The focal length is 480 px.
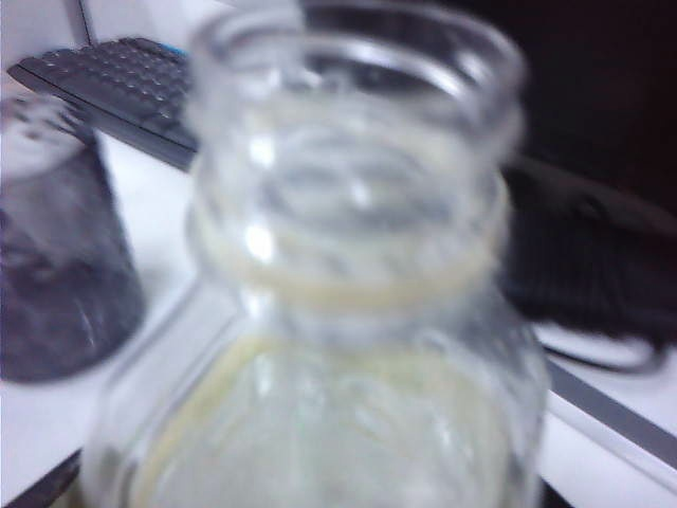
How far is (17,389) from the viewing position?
0.691 ft

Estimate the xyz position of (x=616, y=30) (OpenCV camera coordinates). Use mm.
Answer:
(95, -78, 169)

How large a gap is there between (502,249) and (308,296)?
11.0 centimetres

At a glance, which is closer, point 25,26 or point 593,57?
point 593,57

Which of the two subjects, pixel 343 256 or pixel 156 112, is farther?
pixel 156 112

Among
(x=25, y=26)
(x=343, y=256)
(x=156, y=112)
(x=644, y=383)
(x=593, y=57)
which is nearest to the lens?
(x=593, y=57)

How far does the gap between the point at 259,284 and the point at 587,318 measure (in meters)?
0.17

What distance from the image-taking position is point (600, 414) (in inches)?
8.39

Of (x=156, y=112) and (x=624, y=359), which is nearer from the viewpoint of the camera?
(x=624, y=359)

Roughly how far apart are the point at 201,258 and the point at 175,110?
7.02 inches

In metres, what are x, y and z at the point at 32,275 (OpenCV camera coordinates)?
(-0.116, 0.009, 0.179)

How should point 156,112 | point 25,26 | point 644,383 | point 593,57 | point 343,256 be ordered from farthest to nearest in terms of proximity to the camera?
point 25,26
point 156,112
point 343,256
point 644,383
point 593,57

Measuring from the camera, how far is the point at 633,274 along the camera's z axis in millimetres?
240

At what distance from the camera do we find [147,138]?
0.36 metres

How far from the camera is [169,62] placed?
488 mm

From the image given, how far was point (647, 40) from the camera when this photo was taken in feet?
0.54

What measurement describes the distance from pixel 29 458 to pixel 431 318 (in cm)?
18.7

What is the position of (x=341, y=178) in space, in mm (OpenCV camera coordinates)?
(-2, -51, 332)

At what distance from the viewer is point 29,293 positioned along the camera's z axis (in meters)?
0.18

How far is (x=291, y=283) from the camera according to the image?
26.7 cm

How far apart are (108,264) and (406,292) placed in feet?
0.49

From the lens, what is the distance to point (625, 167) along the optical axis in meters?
0.20

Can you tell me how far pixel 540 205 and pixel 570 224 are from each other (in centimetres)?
2.2
